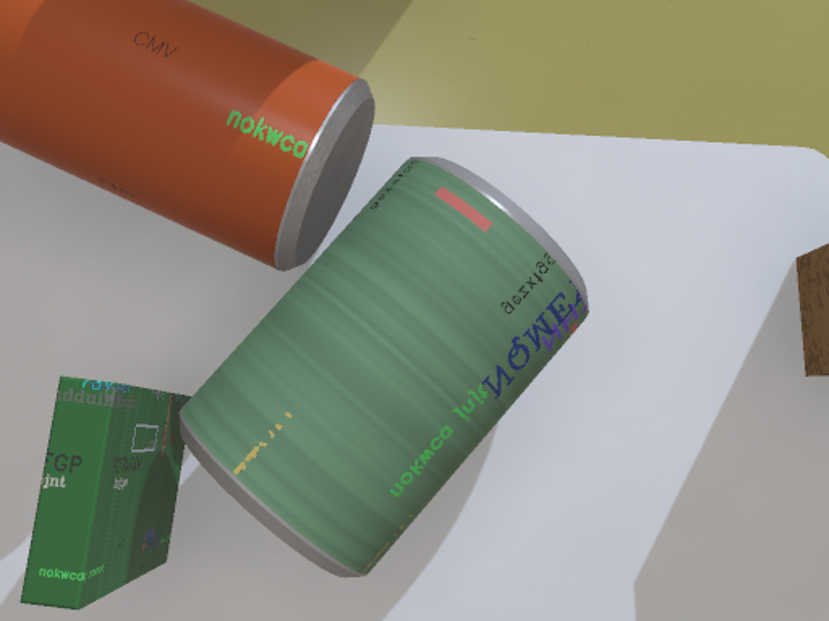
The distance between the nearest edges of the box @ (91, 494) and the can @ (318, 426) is 0.7 centimetres.
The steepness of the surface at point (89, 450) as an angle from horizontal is 0 deg.
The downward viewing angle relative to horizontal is 82 deg.
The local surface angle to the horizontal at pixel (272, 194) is 31 deg.
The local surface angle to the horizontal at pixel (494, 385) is 51 deg.
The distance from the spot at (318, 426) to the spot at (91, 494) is 5.8 centimetres.
